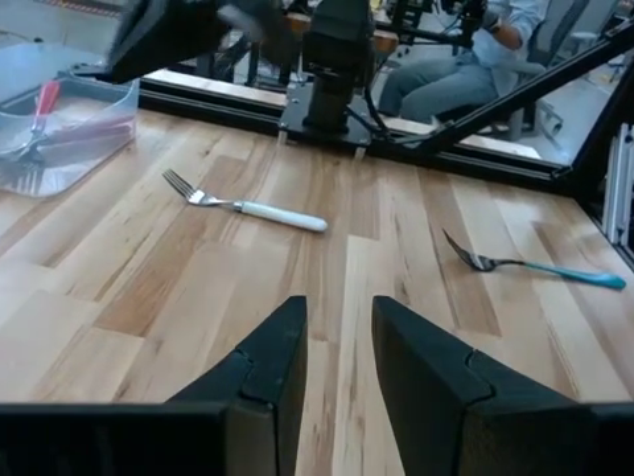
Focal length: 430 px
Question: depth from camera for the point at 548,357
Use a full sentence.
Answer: The point at 548,357 has a depth from the camera of 33.8 centimetres.

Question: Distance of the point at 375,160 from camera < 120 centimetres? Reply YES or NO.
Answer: YES

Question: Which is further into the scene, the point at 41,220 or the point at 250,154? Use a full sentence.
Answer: Between the point at 250,154 and the point at 41,220, the one that lies farther from the camera is the point at 250,154.

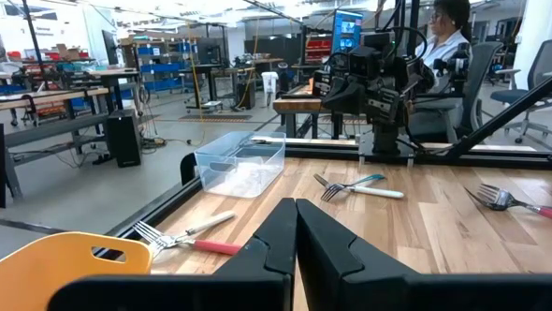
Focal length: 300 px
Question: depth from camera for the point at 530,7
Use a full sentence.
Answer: The point at 530,7 has a depth from the camera of 420.0 centimetres.

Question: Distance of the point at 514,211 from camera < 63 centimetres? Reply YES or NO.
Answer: YES

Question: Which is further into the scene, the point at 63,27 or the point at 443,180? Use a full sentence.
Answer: Between the point at 443,180 and the point at 63,27, the one that lies farther from the camera is the point at 63,27.

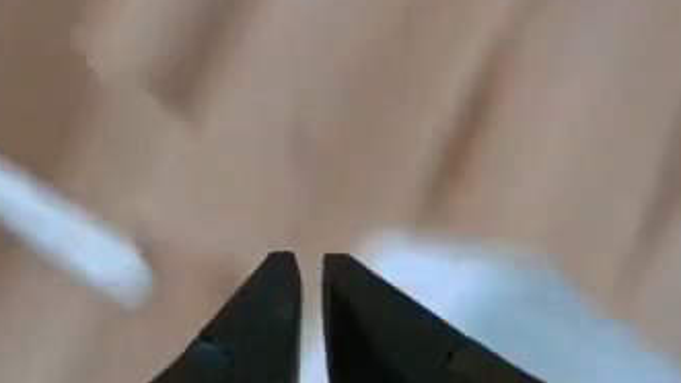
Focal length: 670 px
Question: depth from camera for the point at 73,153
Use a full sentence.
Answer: The point at 73,153 has a depth from the camera of 21.0 centimetres.

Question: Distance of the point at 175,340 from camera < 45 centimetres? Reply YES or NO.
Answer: YES

